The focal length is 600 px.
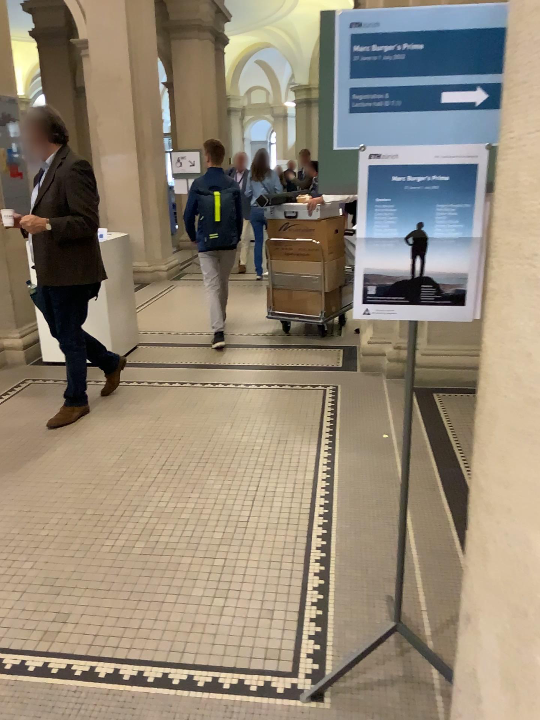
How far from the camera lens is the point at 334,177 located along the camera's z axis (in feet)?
4.79

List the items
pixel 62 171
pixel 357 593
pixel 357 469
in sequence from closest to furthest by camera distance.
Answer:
pixel 357 593
pixel 357 469
pixel 62 171

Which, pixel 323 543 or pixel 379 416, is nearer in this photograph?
pixel 323 543

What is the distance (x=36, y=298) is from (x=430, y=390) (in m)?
2.64

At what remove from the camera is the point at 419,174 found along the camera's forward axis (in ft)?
4.67

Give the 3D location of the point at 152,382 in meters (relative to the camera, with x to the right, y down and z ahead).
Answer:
(-0.87, 0.18, 4.38)

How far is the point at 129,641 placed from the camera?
1971 millimetres

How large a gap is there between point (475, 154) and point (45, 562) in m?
2.13

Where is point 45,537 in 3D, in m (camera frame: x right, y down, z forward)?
(-0.96, 0.76, 2.55)

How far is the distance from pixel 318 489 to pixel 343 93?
1952 millimetres

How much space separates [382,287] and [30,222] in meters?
2.83

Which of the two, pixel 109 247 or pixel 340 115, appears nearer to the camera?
pixel 340 115

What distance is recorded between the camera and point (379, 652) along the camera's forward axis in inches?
75.0

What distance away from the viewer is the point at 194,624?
204 cm

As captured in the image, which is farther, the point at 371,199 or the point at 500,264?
the point at 371,199

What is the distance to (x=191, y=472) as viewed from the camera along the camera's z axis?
3.07 metres

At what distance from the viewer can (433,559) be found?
2.31 meters

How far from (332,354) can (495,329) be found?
13.2ft

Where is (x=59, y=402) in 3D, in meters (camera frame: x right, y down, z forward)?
(-1.46, 0.30, 4.12)

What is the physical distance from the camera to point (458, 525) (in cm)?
256

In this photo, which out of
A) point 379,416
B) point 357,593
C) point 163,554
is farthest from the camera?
point 379,416

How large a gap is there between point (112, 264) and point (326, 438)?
2379 millimetres

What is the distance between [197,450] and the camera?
3.32 meters
